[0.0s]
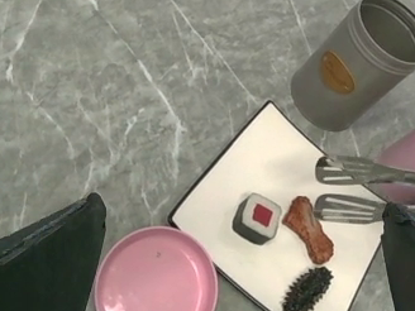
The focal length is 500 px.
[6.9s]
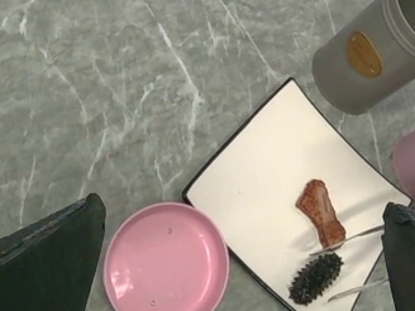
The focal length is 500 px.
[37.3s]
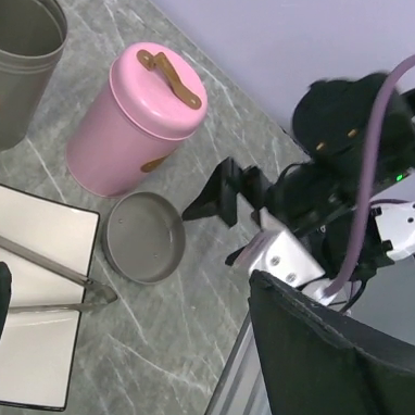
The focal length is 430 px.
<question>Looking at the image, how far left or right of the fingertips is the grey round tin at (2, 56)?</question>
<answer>11.8 centimeters left.</answer>
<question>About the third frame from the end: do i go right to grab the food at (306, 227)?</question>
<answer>Yep.</answer>
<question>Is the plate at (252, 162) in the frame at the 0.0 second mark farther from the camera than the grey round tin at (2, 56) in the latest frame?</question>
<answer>Yep.</answer>
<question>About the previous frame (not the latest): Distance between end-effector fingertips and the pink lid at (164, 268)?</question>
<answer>Roughly 31.8 centimeters.</answer>
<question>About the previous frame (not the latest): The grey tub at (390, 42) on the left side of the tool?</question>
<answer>Nope.</answer>
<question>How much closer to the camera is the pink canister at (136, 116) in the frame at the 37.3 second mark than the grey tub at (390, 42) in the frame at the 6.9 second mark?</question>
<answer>12.6 centimeters.</answer>
